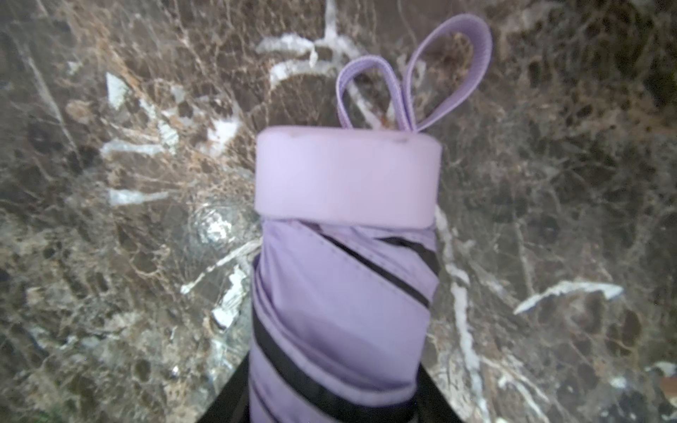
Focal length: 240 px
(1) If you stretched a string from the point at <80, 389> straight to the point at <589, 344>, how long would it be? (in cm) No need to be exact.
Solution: Straight line: 22 centimeters.
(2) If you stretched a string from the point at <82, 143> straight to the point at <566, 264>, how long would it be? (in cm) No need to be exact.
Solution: Straight line: 19 centimeters.
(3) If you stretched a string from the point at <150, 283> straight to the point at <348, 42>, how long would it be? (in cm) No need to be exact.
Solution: Straight line: 11 centimeters.
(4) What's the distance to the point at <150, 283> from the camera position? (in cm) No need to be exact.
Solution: It's 10 centimeters away.
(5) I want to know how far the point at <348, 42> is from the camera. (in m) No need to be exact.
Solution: Somewhere near 0.08 meters.
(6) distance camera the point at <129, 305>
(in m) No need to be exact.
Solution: About 0.10 meters from the camera.
